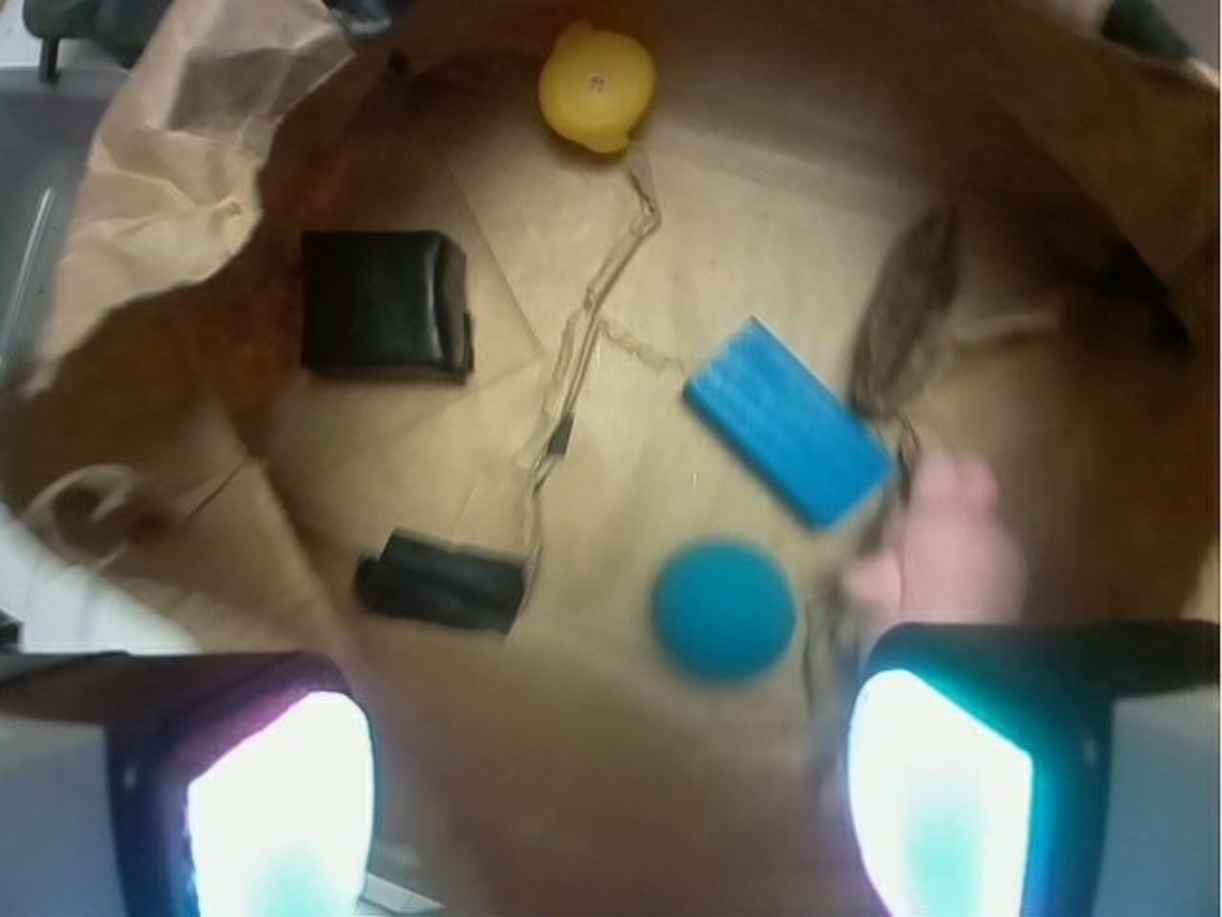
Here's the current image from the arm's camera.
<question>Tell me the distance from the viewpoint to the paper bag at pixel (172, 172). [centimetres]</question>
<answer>around 11.1 centimetres</answer>
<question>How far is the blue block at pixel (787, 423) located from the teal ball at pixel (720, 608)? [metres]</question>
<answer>around 0.059 metres</answer>
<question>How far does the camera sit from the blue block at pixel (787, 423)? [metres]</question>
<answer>around 0.188 metres</answer>
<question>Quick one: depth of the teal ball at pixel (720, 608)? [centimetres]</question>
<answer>around 18.5 centimetres</answer>
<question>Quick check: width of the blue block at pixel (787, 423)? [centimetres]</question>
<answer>around 3.2 centimetres</answer>
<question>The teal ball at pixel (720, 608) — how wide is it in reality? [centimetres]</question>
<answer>around 4.3 centimetres</answer>
